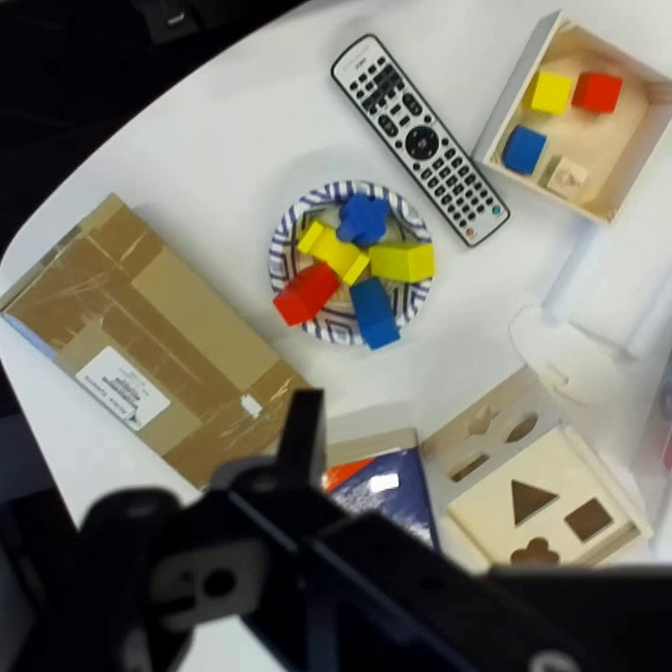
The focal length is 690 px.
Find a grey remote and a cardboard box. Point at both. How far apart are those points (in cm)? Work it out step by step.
Grey remote: at (375, 85), depth ≈ 59.1 cm
Cardboard box: at (109, 304), depth ≈ 60.0 cm
Difference across the image ≈ 30.0 cm
Depth difference = 60.0 − 59.1 = 0.9 cm
Straight-line distance = √(difference across the image² + depth difference²) = √(30.0² + 0.9²) = 30.0 cm
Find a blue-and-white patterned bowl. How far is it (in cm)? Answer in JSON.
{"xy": [333, 325], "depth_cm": 64.8}
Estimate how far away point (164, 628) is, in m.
0.109
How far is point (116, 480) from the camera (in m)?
0.723
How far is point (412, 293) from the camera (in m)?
0.638
